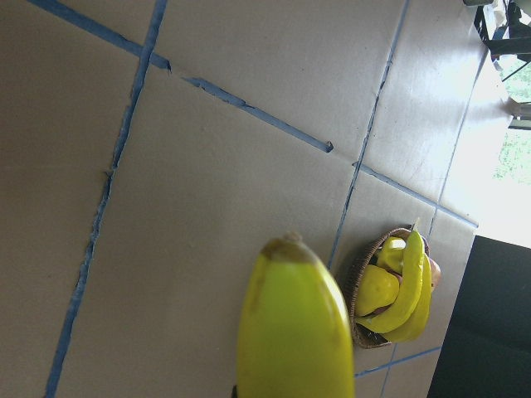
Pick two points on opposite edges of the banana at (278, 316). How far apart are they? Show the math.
Physical size: about 4.0 cm
Edge pixels: (241, 316), (348, 316)
Size in the image = 348 - 241 = 107 px
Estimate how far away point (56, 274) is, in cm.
32.5
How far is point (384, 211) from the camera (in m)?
0.732
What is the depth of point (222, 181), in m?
0.432
